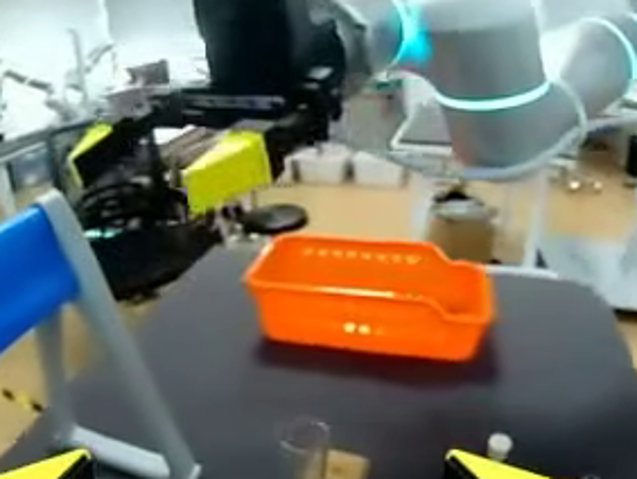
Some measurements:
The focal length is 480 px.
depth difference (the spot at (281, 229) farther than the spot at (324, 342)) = 1.50 m
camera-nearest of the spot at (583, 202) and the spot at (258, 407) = the spot at (258, 407)
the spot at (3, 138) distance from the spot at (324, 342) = 5.08 m
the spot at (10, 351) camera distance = 1.80 m
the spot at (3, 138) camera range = 4.23 m
